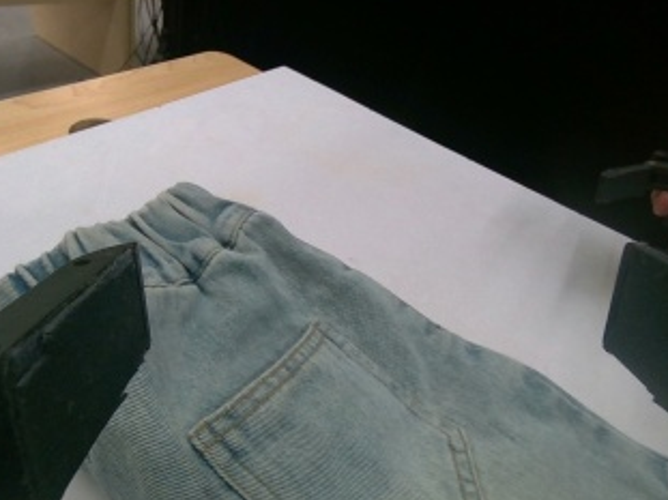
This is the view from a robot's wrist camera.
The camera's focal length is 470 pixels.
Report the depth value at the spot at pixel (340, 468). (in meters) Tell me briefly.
The estimated depth of the spot at pixel (340, 468) from the camera is 0.173 m.
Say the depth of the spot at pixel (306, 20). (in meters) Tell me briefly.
The depth of the spot at pixel (306, 20) is 1.063 m.
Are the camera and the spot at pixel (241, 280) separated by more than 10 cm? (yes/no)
yes
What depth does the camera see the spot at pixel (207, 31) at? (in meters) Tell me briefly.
The spot at pixel (207, 31) appears at a camera distance of 1.277 m.
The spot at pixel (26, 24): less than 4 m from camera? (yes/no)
yes
